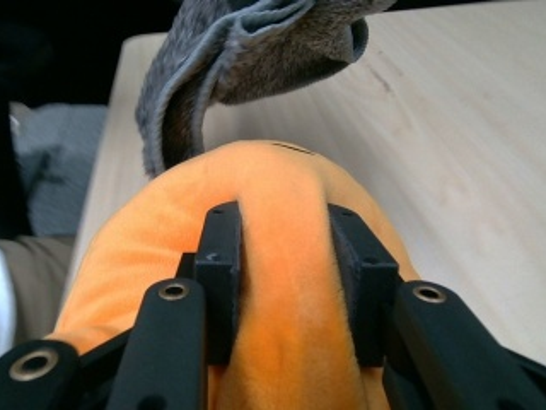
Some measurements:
Estimate how far from the lens the spot at (458, 202) is. [cm]
Answer:
~25.5 cm
Could you estimate how far the spot at (534, 231) is from the camera? [cm]
Answer:
~23.7 cm
What's the as-the-crow-flies distance from the spot at (529, 257) to the spot at (483, 23)? [cm]
Answer:
~37.8 cm
